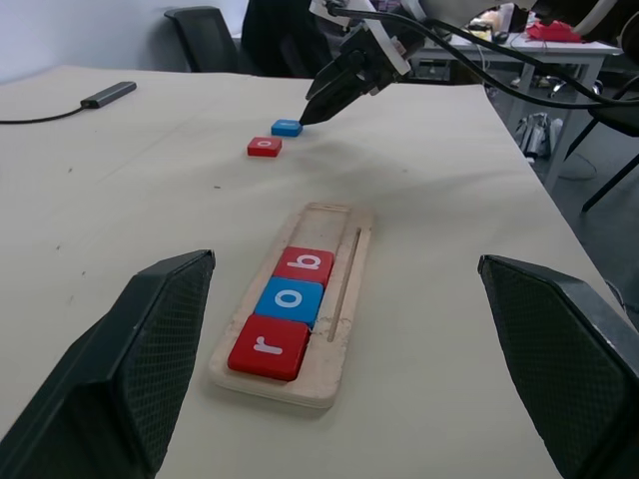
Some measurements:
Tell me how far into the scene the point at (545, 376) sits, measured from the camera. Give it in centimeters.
7.4 cm
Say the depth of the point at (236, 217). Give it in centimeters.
31.0 cm
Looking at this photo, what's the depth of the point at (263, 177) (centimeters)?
37.2 cm
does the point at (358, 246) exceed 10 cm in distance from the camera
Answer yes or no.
Yes
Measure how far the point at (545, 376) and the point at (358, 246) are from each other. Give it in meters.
0.202 m
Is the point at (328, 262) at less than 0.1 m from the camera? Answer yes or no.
No
